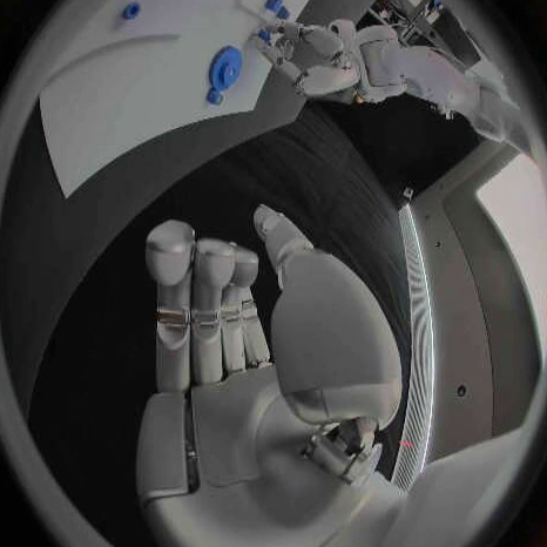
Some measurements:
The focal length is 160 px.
greater camera distance (point (251, 103), point (410, 301)): Point (410, 301)
depth at point (180, 135): 20 cm
point (170, 129)–point (251, 103) distance: 21 cm
closest to lens, point (176, 163) or point (216, 140): Point (176, 163)
point (170, 129) z-depth: 16 cm
depth to point (398, 319): 125 cm
3D dist point (410, 301) to point (180, 135): 233 cm
